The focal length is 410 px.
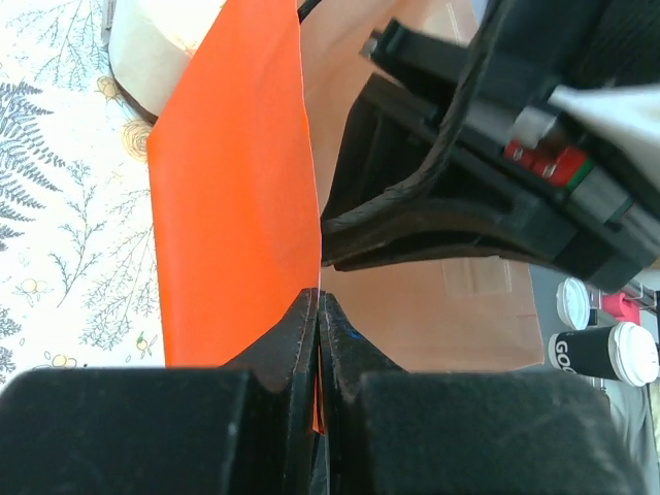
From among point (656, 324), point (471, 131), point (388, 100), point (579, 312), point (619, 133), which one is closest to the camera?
point (619, 133)

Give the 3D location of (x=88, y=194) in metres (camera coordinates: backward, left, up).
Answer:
(-0.332, 0.193, 0.047)

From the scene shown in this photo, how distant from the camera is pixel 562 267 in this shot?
117 mm

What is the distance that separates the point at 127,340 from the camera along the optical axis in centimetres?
32.8

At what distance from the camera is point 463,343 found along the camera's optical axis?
21.9 centimetres

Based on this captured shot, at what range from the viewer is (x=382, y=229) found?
14.8 centimetres

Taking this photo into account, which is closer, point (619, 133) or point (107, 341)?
point (619, 133)

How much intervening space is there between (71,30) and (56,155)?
0.117 m

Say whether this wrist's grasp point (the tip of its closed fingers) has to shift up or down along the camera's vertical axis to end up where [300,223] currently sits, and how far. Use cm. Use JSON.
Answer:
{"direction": "up", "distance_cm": 2.8}

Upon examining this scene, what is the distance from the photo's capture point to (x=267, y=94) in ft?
0.566

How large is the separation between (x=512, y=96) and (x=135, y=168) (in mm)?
336

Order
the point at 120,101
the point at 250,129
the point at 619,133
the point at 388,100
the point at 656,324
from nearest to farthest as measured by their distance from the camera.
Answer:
the point at 619,133 < the point at 388,100 < the point at 250,129 < the point at 120,101 < the point at 656,324

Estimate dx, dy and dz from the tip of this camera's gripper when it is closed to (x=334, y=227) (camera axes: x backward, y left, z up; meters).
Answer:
(-0.026, -0.007, 0.028)

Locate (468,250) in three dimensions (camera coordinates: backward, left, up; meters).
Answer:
(-0.150, -0.055, 0.000)

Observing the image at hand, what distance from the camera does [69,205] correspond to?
1.061 feet

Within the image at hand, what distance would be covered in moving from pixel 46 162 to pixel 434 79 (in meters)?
0.320

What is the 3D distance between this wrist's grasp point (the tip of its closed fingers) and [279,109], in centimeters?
7.8

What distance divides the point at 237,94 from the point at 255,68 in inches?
0.82

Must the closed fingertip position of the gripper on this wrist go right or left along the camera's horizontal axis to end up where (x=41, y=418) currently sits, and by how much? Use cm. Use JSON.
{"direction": "left", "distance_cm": 2.0}

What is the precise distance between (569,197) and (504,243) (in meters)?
0.043

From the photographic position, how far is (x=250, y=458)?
3.6cm

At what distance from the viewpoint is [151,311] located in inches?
13.45

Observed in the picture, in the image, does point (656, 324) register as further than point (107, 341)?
Yes

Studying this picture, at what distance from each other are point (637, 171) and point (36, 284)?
0.359 metres

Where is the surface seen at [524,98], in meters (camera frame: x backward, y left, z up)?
(-0.096, -0.049, 0.037)

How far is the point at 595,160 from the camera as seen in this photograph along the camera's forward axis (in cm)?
9.1

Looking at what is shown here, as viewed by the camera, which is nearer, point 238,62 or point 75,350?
point 238,62
